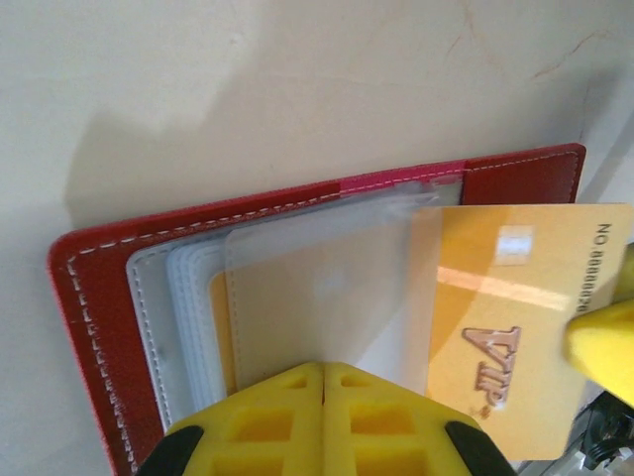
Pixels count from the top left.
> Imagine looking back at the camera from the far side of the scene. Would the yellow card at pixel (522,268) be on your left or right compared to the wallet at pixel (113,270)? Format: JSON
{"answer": "left"}
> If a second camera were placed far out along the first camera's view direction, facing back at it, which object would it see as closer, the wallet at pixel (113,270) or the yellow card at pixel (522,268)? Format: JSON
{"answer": "the yellow card"}
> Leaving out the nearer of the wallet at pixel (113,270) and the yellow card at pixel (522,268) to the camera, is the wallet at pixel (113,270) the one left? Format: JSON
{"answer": "no"}
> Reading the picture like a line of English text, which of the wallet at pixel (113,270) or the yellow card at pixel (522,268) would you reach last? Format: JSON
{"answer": "the yellow card"}
